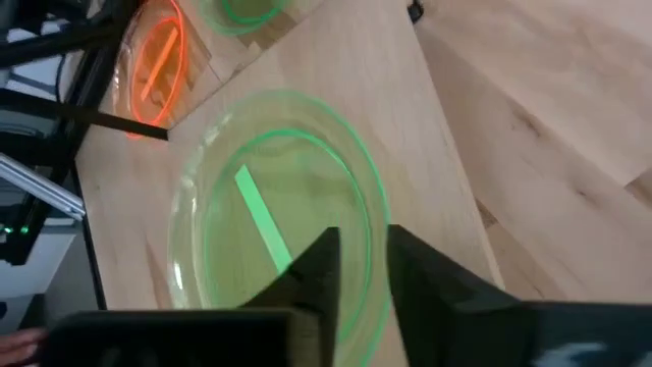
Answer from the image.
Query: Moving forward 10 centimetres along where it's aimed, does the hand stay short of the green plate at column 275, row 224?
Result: nope
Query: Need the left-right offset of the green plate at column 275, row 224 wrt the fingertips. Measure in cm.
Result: Measured sideways from the fingers, the position of the green plate at column 275, row 224 is 4.2 centimetres to the left.
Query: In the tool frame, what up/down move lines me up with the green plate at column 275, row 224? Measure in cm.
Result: For the arm to point straight at the green plate at column 275, row 224, its up/down shift in the gripper's frame is 2.9 centimetres down.
